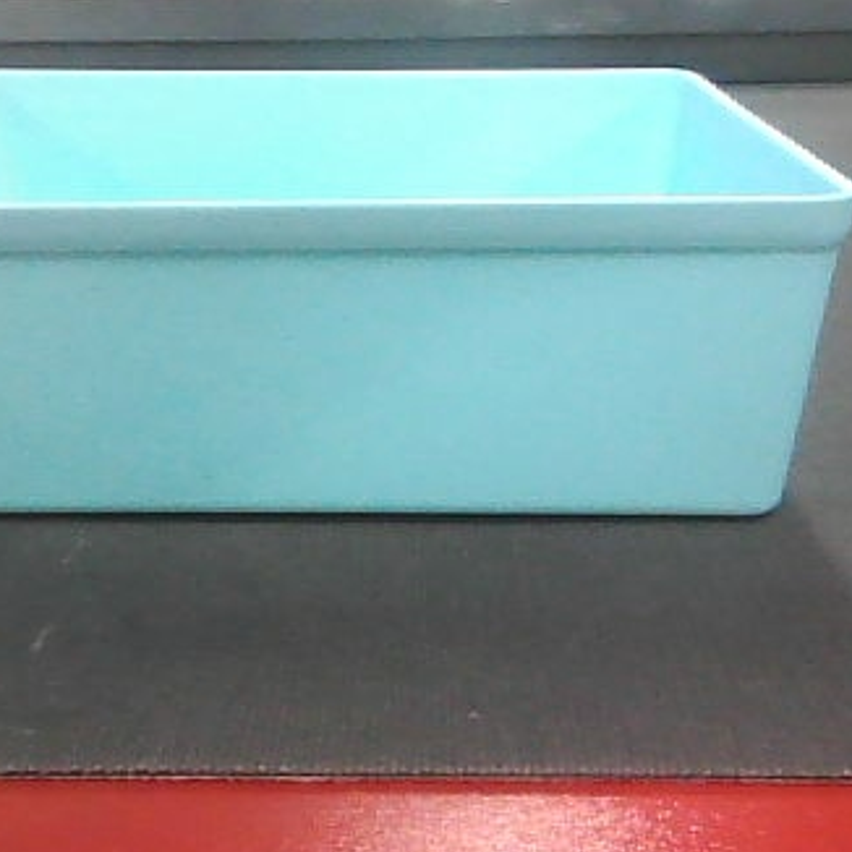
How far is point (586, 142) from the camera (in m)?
0.57
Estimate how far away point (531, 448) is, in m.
0.38
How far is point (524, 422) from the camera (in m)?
0.38
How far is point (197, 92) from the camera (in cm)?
56.9
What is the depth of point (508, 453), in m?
0.38
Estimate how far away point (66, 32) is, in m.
1.11
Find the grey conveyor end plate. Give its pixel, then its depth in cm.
(774, 37), 107.1 cm
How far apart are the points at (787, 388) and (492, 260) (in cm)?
9.4
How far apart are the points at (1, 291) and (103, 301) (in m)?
0.03
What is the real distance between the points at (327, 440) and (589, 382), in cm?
7.9
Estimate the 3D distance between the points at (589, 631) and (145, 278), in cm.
15.6
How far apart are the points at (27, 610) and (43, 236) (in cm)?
10.3
